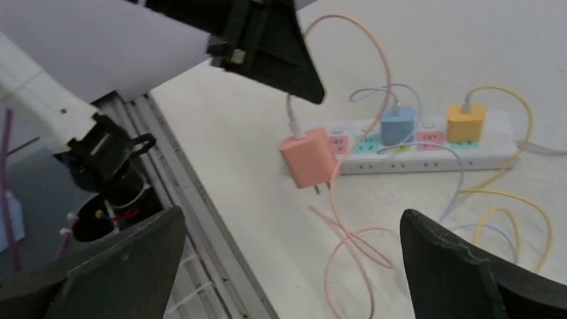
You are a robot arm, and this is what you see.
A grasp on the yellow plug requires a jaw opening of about 4.0 cm.
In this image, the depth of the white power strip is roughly 49.1 cm.
